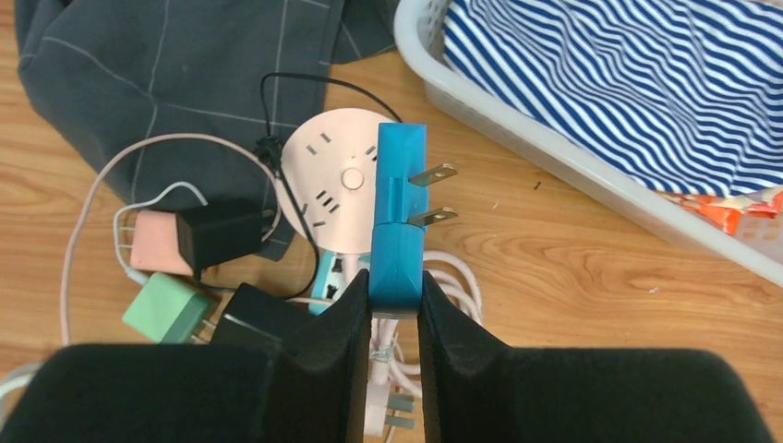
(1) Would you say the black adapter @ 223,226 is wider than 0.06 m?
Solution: nope
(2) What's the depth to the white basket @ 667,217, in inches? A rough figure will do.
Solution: The camera is 10 in from the white basket @ 667,217.
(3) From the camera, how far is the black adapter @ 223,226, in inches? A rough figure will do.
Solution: I'd say 10 in.
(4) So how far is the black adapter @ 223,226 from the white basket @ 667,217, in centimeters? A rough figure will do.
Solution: I'd say 28 cm.
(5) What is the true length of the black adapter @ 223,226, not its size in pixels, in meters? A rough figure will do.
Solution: close to 0.07 m
